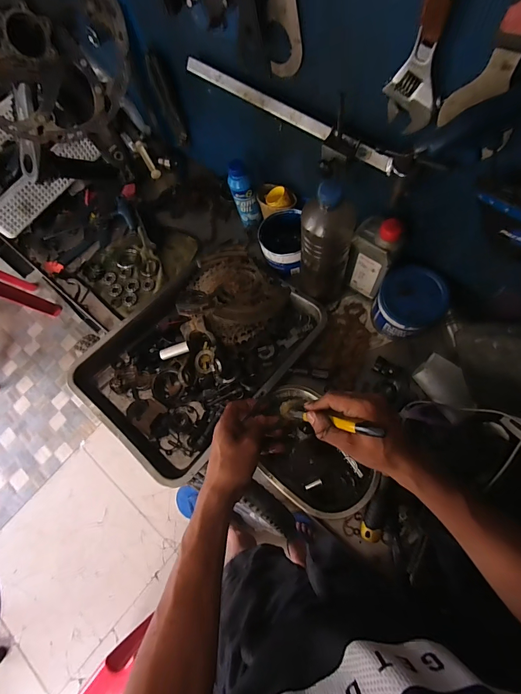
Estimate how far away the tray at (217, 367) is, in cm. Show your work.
Endpoints: (116, 437), (278, 277)
Real span: about 40.4 cm
Span in the image = sqrt((278 - 116)^2 + (437 - 277)^2) = 228 px
Focal length: about 350 px
Depth = focal length * real span / span in the image = 350 * 40.4 / 228 = 62.0 cm
